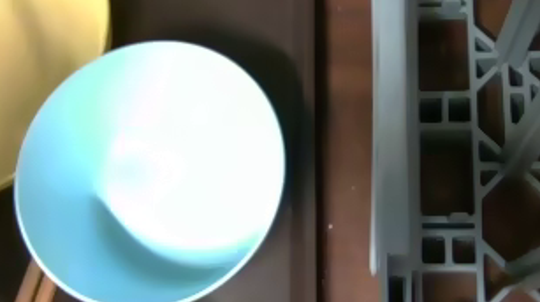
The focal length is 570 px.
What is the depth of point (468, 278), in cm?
25.9
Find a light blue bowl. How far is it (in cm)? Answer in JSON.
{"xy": [164, 104], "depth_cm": 27.8}
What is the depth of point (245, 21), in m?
0.304
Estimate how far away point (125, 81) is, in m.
0.261
